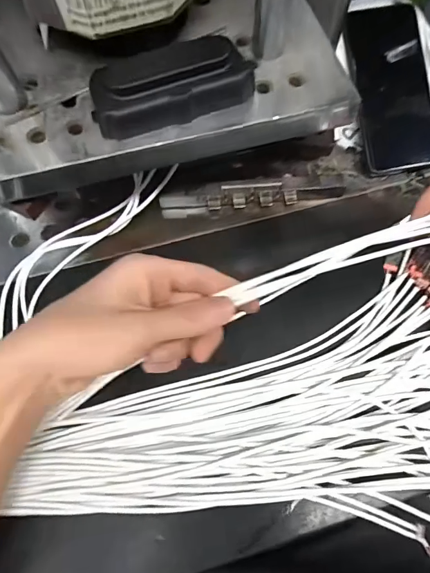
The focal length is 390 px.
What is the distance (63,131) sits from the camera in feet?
0.858

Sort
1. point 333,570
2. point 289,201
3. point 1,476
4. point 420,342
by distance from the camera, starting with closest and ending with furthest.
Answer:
point 1,476, point 420,342, point 289,201, point 333,570

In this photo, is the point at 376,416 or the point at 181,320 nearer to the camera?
the point at 181,320

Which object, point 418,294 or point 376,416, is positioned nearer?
point 376,416

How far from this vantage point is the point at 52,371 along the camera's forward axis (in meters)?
0.218

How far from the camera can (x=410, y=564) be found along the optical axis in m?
0.445

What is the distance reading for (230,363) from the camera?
35.8 centimetres

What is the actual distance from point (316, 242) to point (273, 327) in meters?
0.098

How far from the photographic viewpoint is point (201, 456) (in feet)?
0.931

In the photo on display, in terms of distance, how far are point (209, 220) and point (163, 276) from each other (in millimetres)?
157

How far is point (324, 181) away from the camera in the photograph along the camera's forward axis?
36.9cm

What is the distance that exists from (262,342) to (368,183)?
0.620 feet

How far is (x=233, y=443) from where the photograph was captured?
0.285 metres

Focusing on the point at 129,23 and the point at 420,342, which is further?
the point at 420,342

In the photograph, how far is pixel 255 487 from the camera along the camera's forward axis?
0.905ft

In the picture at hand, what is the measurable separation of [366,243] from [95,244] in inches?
9.26

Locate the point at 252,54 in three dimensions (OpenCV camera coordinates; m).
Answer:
(0.028, -0.173, 0.287)

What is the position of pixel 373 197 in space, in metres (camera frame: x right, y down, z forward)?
(0.158, -0.089, 0.384)

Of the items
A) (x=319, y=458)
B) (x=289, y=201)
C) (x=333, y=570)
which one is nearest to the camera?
(x=319, y=458)

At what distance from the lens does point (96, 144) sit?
0.843 feet

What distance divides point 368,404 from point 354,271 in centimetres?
14.1

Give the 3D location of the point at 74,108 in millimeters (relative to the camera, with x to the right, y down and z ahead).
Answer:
(-98, -124, 269)
